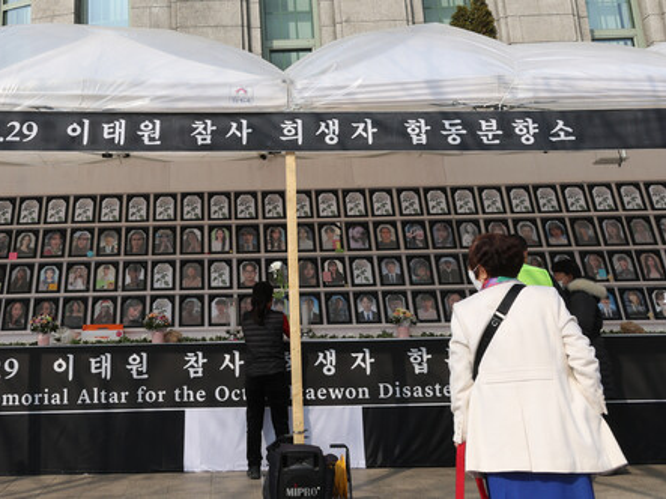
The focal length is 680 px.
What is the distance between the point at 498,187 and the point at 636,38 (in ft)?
12.5

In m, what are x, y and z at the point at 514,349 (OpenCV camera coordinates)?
(0.70, 0.39, 2.80)

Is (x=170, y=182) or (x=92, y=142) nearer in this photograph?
(x=92, y=142)

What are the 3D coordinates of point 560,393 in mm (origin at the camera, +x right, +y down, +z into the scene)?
(854, 549, 2764)

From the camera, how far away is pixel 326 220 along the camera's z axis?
806 centimetres

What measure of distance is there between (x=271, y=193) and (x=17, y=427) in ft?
12.8

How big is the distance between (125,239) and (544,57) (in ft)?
15.5

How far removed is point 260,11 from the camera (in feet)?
31.8

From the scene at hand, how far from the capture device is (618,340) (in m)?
6.68

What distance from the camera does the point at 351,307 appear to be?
7.73 meters

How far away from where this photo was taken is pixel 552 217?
8.51m

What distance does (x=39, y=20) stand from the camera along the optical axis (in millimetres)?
9356

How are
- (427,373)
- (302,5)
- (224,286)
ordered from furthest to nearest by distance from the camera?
(302,5) > (224,286) > (427,373)

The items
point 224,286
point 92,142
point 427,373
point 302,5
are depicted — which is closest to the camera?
point 92,142

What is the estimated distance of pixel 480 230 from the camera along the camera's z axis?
326 inches

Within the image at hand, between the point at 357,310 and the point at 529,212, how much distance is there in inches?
95.8

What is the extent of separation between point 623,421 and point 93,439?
480 cm

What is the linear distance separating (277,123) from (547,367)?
3.22 meters

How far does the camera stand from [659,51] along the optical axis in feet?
22.1

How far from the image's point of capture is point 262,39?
9.55 metres

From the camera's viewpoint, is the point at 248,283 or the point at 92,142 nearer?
the point at 92,142

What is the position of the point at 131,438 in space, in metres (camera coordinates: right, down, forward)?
(-1.81, 1.70, 5.97)
